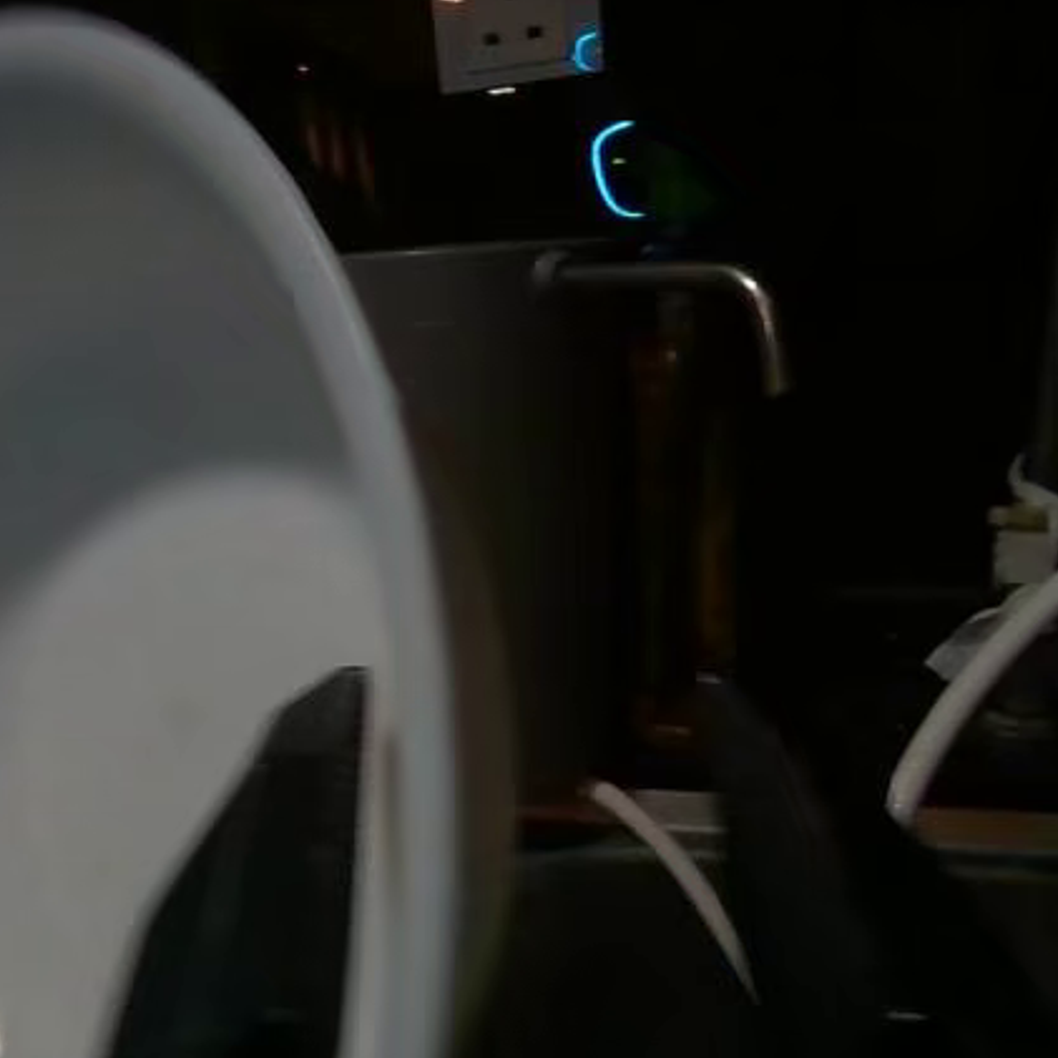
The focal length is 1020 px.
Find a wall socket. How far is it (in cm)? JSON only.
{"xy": [508, 16], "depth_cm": 48.3}
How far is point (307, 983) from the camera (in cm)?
6.8
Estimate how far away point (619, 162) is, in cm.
49.8
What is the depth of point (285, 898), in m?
0.072
